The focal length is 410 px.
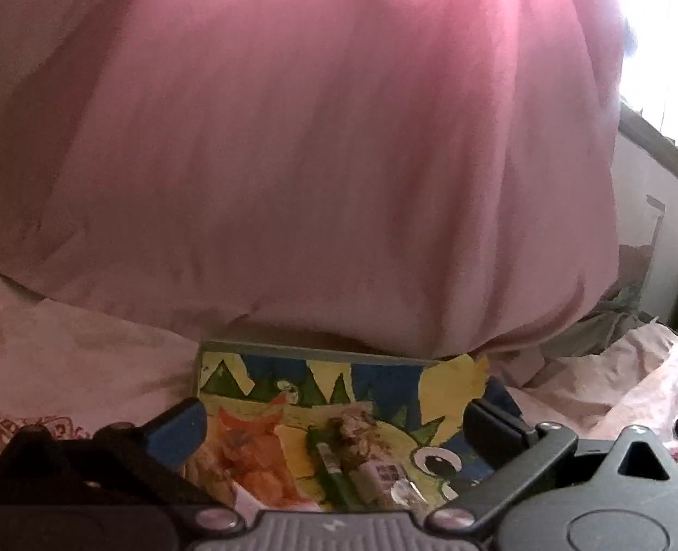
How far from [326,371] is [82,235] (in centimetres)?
42.6

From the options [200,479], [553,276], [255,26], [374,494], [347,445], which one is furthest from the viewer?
[553,276]

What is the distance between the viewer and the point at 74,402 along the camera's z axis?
27.8 cm

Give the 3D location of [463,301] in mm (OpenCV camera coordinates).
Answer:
(175, 36, 550)

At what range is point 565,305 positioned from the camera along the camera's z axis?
22.11 inches

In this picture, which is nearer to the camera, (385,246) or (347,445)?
(347,445)

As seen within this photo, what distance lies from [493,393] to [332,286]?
0.876 feet

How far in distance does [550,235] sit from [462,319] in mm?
184

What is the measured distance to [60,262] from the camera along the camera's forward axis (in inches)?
19.92

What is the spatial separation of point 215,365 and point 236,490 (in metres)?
0.219

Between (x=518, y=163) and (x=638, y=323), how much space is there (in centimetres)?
51.4

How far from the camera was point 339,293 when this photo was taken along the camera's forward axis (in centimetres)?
57.5

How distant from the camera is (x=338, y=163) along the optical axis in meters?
0.577

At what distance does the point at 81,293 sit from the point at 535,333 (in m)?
0.675

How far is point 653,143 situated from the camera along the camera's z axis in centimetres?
72.4

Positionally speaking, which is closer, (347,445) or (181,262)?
(347,445)

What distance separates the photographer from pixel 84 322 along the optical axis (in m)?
0.378

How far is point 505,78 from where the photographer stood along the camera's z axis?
0.450 meters

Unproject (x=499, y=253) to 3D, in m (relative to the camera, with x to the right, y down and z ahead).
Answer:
(0.229, -0.034, 0.546)

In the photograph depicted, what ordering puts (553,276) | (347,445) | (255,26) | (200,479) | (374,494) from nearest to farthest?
(200,479) → (374,494) → (347,445) → (255,26) → (553,276)

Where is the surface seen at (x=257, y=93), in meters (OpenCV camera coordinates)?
(-0.115, -0.261, 0.528)

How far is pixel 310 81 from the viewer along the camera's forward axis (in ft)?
1.798

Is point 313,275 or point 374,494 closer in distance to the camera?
point 374,494
